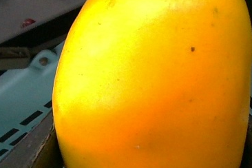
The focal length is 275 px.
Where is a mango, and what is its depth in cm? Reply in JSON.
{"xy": [155, 85], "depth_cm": 6.4}
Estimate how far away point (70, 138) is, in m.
0.07
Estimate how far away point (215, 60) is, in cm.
6.6
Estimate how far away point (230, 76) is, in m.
0.07
